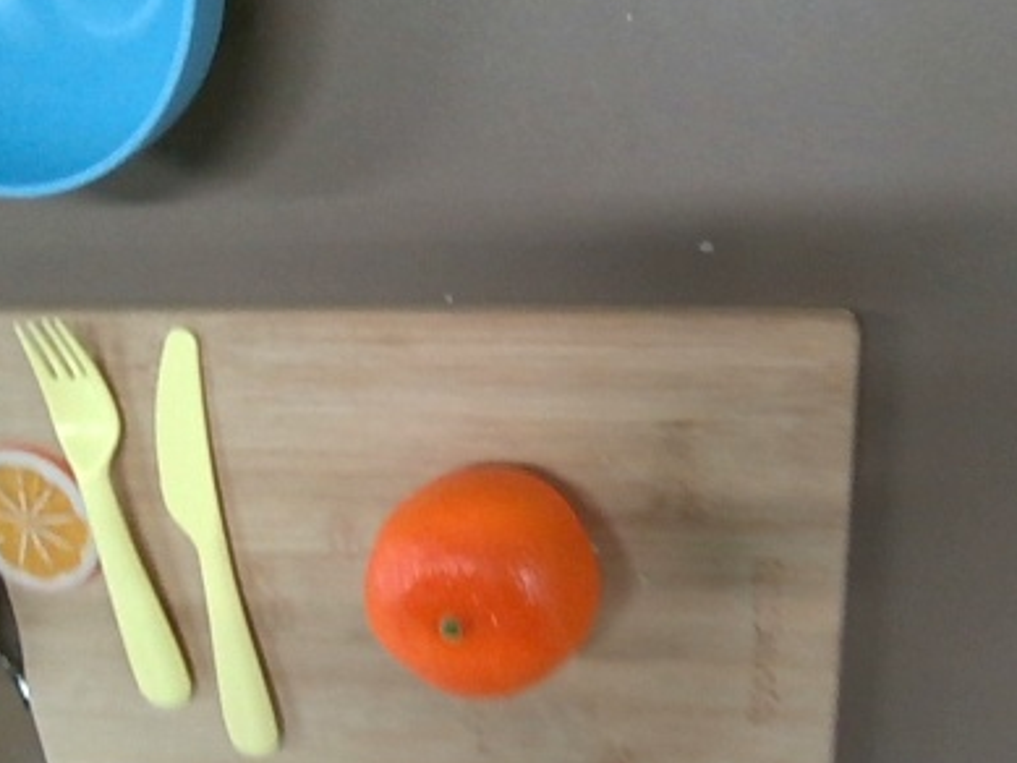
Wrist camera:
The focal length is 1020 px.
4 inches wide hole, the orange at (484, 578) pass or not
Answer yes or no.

Yes.

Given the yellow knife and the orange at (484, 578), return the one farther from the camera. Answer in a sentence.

The yellow knife is the more distant one.

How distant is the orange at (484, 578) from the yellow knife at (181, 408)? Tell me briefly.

Straight line: 5.4 inches.

